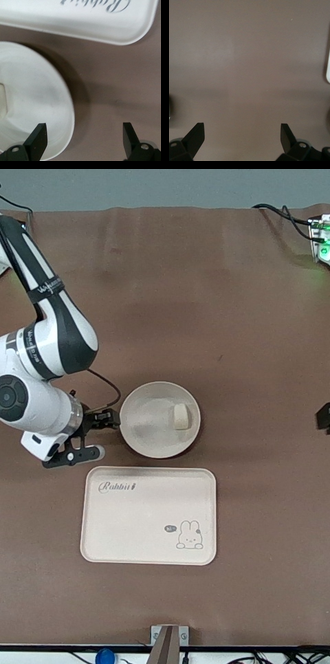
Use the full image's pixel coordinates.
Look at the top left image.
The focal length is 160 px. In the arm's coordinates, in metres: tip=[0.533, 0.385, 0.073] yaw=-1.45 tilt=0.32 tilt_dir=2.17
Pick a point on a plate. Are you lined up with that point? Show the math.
Plate: pixel (59, 93)
Spot straight below the gripper: (102, 97)
Error right in the picture ≈ -0.064 m
Error up in the picture ≈ 0.002 m
Picture right, in the arm's axes = (cos(yaw), sin(yaw)) = (cos(-1.45), sin(-1.45)) = (0.121, -0.993)
Picture up, in the arm's axes = (-sin(yaw), cos(yaw)) = (0.993, 0.121)
Move = error right × picture right + error up × picture up = -0.064 × (0.121, -0.993) + 0.002 × (0.993, 0.121) = (-0.006, 0.064) m
Goal = tip + move = (0.533, 0.385) + (-0.006, 0.064) = (0.527, 0.449) m
Length of the move = √((-0.006)² + 0.064²) = 0.064 m
Lined up (within 0.02 m)? 0.064 ≥ 0.02, so no
